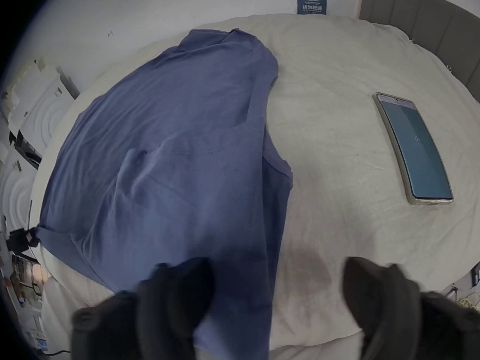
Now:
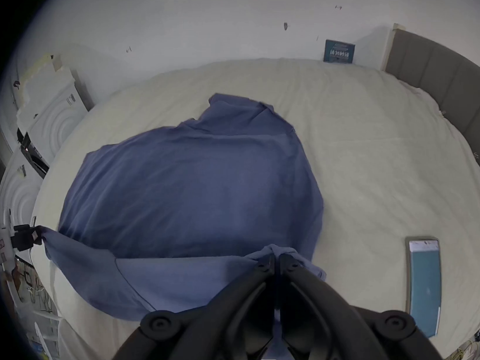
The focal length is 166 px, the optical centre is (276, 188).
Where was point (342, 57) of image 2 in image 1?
[315, 10]
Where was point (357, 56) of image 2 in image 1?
[331, 9]
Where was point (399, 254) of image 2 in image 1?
[367, 102]
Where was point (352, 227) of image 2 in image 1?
[308, 78]
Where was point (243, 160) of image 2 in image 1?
[212, 58]
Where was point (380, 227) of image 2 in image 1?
[339, 81]
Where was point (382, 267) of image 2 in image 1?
[348, 106]
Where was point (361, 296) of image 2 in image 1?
[329, 124]
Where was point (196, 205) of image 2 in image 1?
[170, 88]
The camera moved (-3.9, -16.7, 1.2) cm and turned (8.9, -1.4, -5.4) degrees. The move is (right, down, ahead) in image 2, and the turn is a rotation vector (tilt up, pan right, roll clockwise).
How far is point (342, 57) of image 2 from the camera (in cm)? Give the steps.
Match in image 1: (315, 10)
Lens distortion: too large to triangulate
Depth ~ 71.6 cm
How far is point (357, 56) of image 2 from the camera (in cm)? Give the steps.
Match in image 1: (331, 9)
Lens distortion: too large to triangulate
Depth ~ 69.1 cm
